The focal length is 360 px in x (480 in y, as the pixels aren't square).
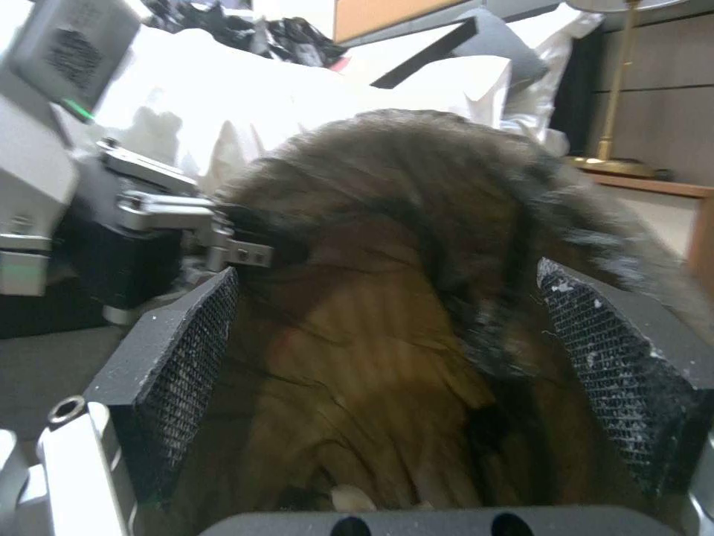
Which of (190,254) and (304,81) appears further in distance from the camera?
(304,81)

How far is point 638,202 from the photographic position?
0.769 metres

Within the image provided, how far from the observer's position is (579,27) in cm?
104.9

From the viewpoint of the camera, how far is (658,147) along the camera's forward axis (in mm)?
986

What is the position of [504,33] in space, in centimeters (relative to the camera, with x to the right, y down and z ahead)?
(41.2, -48.9, 100.0)

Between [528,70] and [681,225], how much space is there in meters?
0.457

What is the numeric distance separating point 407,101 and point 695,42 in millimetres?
768

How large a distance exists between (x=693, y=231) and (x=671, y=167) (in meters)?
0.360

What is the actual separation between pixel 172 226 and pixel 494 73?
78.1 centimetres

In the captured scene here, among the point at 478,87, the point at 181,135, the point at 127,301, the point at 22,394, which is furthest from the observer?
the point at 478,87

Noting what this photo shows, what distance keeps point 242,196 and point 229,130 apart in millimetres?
416

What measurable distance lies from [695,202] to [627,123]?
0.442 meters

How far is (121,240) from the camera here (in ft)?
0.578

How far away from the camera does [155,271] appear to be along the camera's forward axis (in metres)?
0.193

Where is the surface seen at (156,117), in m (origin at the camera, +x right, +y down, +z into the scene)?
(-0.310, -0.174, 0.556)

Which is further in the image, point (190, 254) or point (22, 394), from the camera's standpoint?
point (22, 394)

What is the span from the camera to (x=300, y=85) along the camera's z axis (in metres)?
0.722

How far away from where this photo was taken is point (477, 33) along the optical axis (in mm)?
1017

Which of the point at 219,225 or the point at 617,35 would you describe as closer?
the point at 219,225

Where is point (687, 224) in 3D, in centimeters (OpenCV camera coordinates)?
(65.0, -6.2, 70.2)

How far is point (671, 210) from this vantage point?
2.371ft

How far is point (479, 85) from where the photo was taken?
790mm

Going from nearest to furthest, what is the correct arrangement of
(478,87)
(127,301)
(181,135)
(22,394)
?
(127,301), (22,394), (181,135), (478,87)
